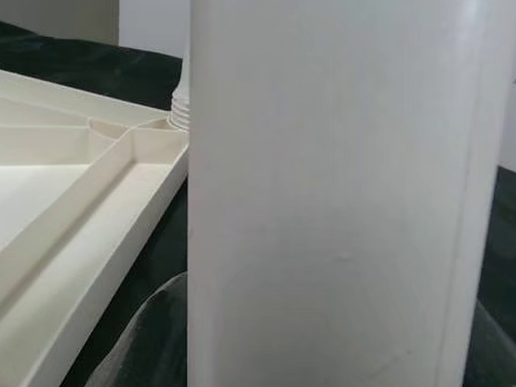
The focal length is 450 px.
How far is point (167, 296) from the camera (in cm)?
7.3
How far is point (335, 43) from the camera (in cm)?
5.1
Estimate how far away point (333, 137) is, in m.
0.052
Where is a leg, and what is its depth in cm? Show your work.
Location: (341, 252)
Edge pixels: (188, 239), (483, 242)
Apparent size = √((483 - 188)² + (242 - 239)²) = 295 px
True size ≈ 3.8 cm
Depth = focal length × true size / apparent size = 450 × 3.8 / 295 = 5.8 cm
